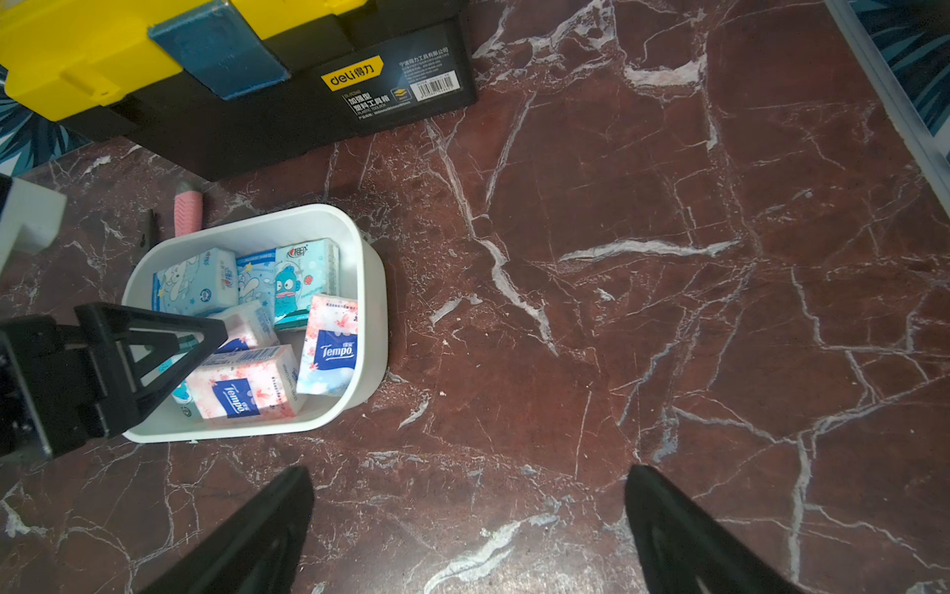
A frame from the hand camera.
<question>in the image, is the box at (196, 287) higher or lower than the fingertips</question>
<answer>The box at (196, 287) is higher in the image.</answer>
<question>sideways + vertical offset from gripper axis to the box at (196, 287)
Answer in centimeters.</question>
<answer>To center the box at (196, 287) on the tool axis, the gripper moves 24.1 centimeters to the left and 4.0 centimeters down.</answer>
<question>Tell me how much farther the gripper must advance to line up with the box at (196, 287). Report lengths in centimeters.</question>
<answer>Approximately 20.0 centimeters.</answer>
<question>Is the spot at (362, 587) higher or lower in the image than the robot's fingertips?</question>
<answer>In the image, the spot at (362, 587) appears lower than the robot's fingertips.</answer>
